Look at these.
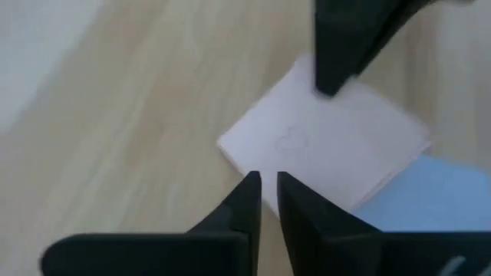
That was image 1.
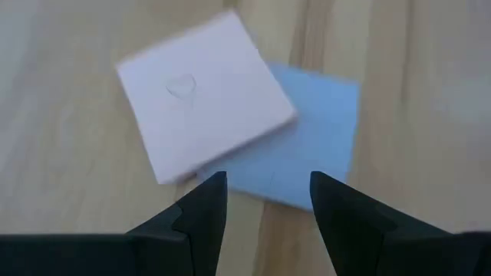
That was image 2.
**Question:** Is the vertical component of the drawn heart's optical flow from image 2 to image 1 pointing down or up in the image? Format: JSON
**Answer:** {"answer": "down"}

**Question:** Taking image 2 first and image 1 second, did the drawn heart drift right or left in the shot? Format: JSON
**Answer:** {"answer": "right"}

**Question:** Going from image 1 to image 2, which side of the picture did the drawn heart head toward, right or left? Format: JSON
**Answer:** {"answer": "left"}

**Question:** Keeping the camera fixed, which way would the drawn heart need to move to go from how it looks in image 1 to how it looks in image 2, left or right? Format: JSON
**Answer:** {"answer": "left"}

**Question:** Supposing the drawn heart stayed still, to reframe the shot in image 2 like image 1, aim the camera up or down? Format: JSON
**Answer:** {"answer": "up"}

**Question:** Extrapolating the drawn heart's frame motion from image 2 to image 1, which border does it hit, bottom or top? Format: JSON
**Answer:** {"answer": "bottom"}

